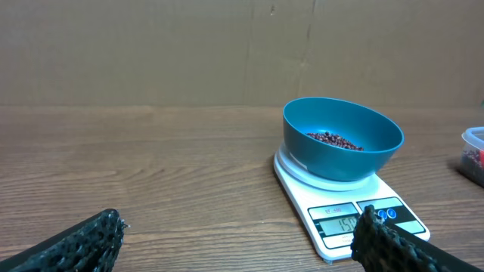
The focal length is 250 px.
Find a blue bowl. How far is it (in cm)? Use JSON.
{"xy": [314, 114], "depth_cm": 43.3}
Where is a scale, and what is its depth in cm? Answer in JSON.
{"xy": [330, 202], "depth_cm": 31.9}
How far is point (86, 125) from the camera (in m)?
0.481
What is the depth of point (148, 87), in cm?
57.5
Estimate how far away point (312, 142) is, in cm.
30.4
